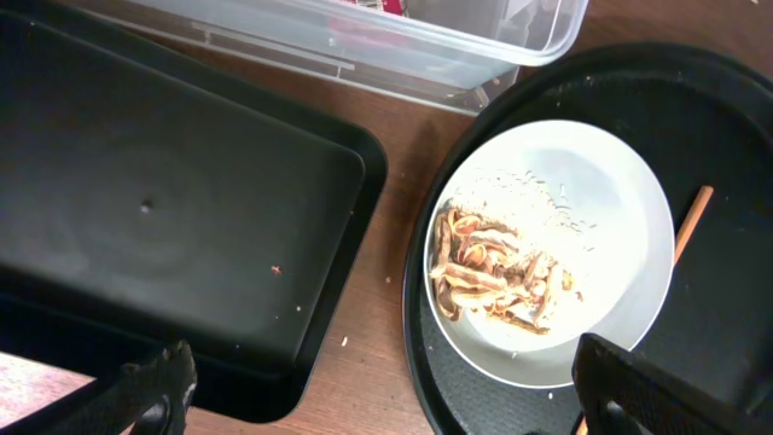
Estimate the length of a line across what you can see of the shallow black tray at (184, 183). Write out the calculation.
Physical span ≈ 19.4 cm
Opposite edges: (85, 372), (203, 65)
Apparent span = √((203 - 85)² + (372 - 65)²) = 329 px
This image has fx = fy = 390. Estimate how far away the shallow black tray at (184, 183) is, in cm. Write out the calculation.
Depth = focal length × physical span / apparent span = 390 × 19.4 / 329 = 23.0 cm
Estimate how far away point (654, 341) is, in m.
0.31
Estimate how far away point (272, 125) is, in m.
0.26
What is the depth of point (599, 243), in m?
0.29
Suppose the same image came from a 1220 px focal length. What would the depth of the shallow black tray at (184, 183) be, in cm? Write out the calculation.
Depth = focal length × physical span / apparent span = 1220 × 19.4 / 329 = 71.9 cm
